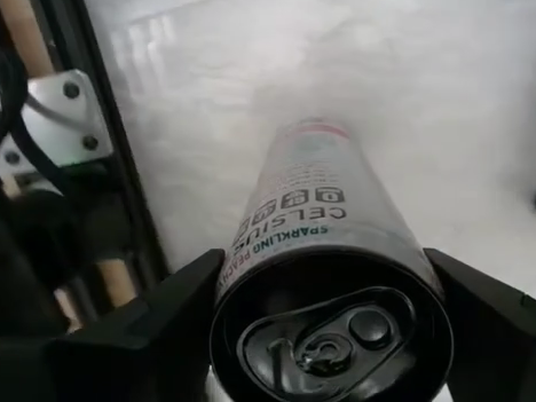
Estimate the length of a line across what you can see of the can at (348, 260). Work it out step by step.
True size ~ 4.8 cm
Edges: (226, 260), (427, 260)
Apparent size = 427 - 226 = 201 px
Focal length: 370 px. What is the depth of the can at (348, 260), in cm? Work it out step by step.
Distance from the camera = focal length * true size / apparent size = 370 * 4.8 / 201 = 8.8 cm
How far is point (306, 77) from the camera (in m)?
0.213
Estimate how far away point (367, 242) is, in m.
0.081
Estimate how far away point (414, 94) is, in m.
0.210
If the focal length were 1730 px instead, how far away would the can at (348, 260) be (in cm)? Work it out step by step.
Distance from the camera = focal length * true size / apparent size = 1730 * 4.8 / 201 = 41.3 cm
